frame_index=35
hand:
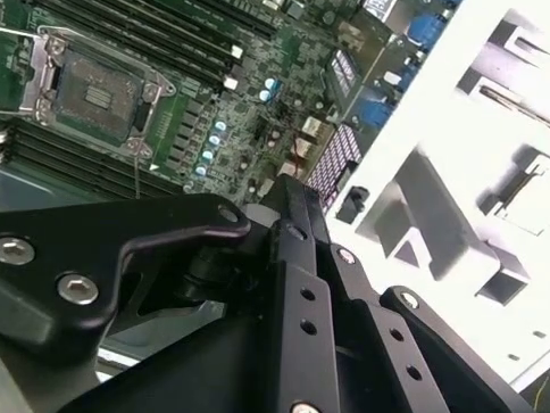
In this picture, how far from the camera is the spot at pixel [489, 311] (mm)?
464 mm.
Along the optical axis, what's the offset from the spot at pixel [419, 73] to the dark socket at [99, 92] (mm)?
155 mm.
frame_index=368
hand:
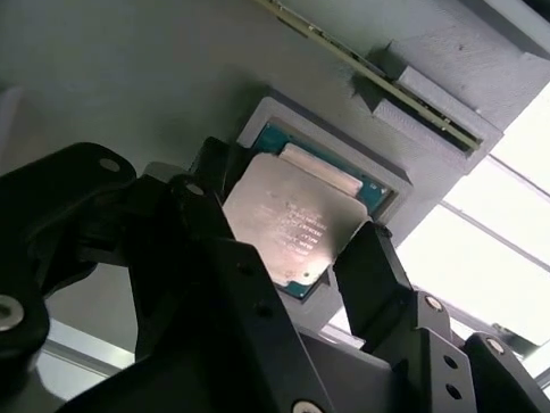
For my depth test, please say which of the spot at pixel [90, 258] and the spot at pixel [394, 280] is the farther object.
The spot at pixel [394, 280].
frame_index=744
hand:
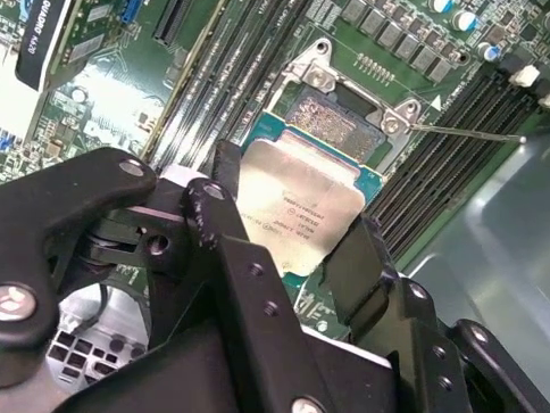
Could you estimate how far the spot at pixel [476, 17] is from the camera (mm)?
216 mm.
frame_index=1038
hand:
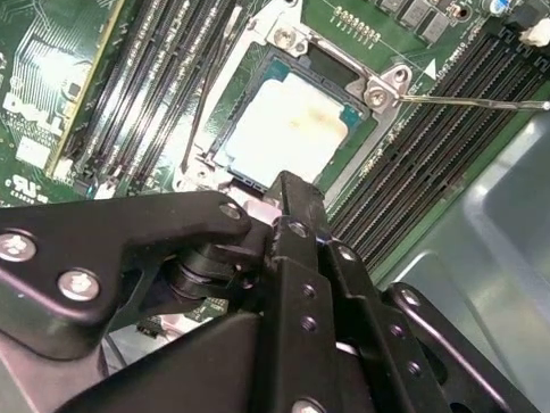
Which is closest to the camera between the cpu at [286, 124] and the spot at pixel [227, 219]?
The spot at pixel [227, 219].
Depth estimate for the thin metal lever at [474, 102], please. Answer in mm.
198 mm.
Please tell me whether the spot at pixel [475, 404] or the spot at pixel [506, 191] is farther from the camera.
The spot at pixel [506, 191].
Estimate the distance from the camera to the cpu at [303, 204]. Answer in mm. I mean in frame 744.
144 mm.
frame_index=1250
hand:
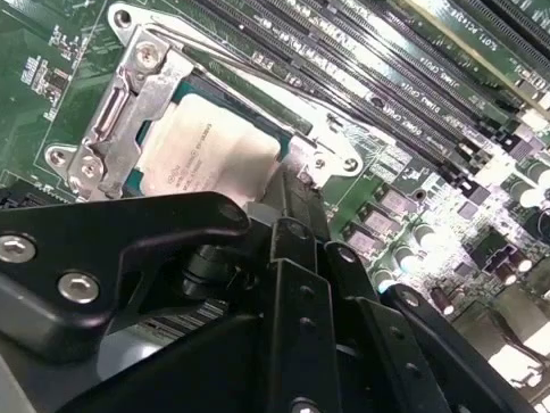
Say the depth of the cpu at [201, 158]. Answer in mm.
162 mm.
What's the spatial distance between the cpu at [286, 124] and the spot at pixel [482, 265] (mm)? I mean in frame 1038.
104 mm.
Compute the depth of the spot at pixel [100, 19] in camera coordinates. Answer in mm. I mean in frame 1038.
180 mm.
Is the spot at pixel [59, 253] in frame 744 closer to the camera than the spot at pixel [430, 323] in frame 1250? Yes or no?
Yes.
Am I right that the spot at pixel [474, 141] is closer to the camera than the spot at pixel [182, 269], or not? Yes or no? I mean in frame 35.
No.
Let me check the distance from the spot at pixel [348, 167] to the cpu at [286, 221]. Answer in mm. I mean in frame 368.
27 mm.
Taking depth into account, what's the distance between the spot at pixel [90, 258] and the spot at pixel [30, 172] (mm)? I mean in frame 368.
22 mm.
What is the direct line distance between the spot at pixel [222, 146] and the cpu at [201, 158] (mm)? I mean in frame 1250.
9 mm.
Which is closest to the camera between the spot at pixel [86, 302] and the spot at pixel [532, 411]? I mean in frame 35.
The spot at pixel [86, 302].
